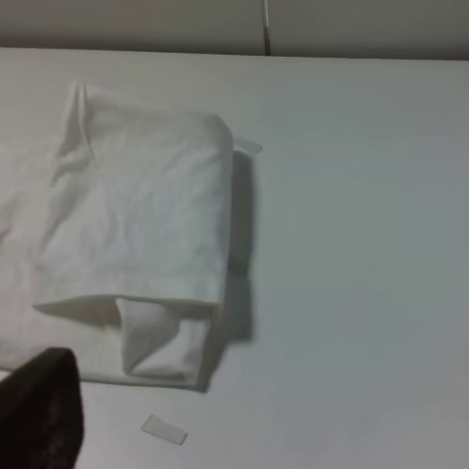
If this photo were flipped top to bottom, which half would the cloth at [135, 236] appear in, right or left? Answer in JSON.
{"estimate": "left"}
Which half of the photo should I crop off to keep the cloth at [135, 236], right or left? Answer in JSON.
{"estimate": "right"}
